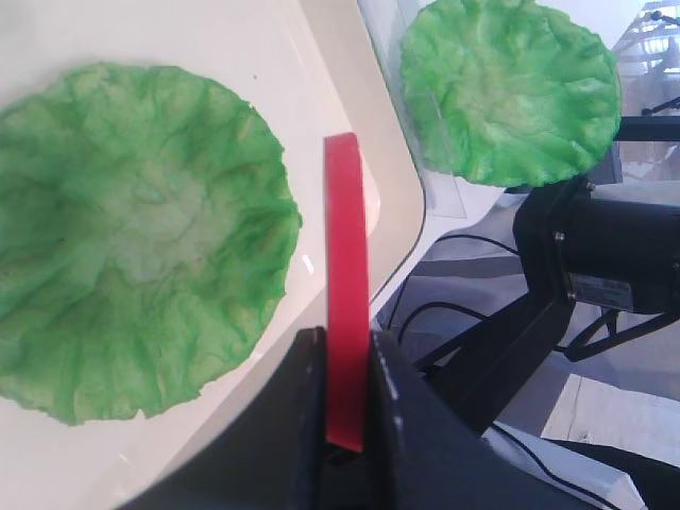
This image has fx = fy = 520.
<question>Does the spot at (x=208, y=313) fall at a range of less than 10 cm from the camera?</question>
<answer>No</answer>
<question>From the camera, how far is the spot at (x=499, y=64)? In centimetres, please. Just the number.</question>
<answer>27.1</answer>
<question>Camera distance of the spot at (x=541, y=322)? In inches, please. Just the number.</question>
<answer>19.0</answer>
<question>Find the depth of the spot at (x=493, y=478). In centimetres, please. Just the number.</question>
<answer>6.4</answer>
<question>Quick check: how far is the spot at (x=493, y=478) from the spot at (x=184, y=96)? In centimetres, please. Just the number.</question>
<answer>15.2</answer>
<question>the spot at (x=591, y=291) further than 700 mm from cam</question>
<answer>No</answer>
